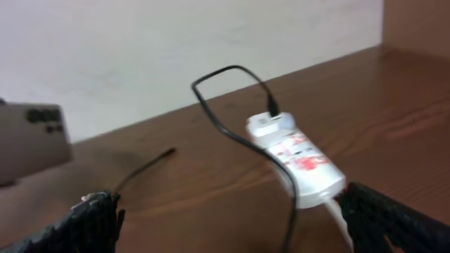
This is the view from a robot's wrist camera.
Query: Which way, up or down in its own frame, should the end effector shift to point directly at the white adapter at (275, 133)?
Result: down
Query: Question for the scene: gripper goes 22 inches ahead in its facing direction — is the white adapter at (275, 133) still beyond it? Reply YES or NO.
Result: NO
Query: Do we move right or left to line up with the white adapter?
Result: right
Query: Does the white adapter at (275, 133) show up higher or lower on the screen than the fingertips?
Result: higher
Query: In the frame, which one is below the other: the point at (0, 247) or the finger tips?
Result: the point at (0, 247)
